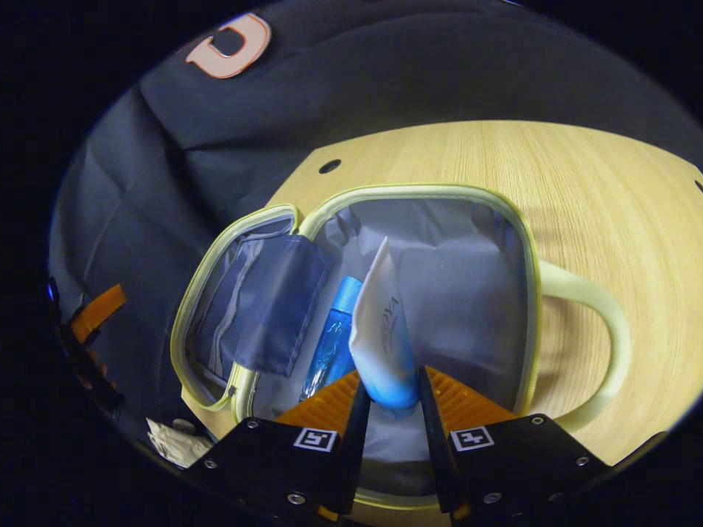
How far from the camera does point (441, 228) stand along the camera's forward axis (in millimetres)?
211

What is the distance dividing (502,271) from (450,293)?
2.05 inches

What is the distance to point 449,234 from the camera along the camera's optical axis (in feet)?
0.69

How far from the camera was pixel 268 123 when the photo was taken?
0.47 metres

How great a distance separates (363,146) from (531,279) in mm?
450

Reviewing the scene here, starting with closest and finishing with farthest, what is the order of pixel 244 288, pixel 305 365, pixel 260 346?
pixel 260 346, pixel 305 365, pixel 244 288

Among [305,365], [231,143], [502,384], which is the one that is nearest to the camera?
[502,384]

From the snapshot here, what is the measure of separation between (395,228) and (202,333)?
34.4 cm

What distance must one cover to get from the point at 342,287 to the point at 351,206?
9.4cm

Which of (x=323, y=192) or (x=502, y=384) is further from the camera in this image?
(x=323, y=192)

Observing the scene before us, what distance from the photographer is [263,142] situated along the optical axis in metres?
0.55

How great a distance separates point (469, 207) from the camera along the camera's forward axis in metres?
0.17

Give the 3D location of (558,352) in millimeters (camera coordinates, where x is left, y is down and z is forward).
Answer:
(-159, 81, 120)

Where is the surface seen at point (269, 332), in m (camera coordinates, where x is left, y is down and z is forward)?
(0.074, 0.067, 0.191)

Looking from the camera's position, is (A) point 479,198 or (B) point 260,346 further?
(B) point 260,346

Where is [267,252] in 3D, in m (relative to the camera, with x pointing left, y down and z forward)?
(0.118, -0.018, 0.316)

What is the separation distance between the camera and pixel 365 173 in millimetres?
380

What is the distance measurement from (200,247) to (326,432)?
2.680ft

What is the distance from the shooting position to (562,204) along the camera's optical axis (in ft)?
0.59

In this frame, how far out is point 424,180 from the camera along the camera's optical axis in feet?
0.99

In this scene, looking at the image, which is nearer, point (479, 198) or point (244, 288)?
point (479, 198)

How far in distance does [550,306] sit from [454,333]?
0.295 ft

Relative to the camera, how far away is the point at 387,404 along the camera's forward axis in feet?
0.35
